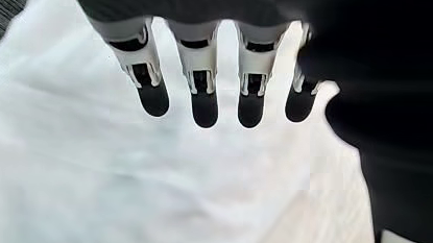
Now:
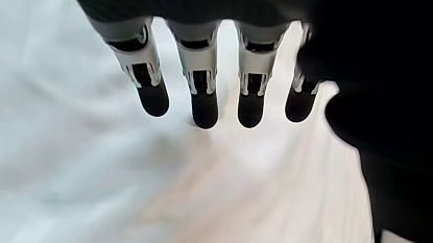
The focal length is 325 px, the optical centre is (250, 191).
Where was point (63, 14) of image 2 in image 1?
[126, 206]
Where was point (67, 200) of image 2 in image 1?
out of view
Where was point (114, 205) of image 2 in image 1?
out of view
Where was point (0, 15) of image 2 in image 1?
[76, 191]
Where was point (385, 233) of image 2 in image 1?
on the gripper
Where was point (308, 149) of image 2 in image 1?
out of view
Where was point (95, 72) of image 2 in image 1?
out of view
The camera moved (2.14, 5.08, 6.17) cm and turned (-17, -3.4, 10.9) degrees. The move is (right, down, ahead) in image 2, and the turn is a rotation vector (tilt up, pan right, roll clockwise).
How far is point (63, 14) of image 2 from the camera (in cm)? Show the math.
Match in image 1: (126, 206)
Lens distortion: small
Without the rotation = (126, 206) rotated by (17, 3.4, -10.9) degrees = (141, 131)
Parallax in y = 131 - 14 = 117 px
Pixels from centre = 131 - 191 = -60 px
Depth = (focal length * move down - pixels from centre * move ahead) / parallax = (325 * 5.08 - (-60) * 6.17) / 117 = (1651 - (-370.2)) / 117 = 2021.2 / 117 = 17.3 cm
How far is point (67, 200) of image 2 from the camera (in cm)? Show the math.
Match in image 1: out of view, so can't triangulate
Estimated depth ≈ 18.6 cm
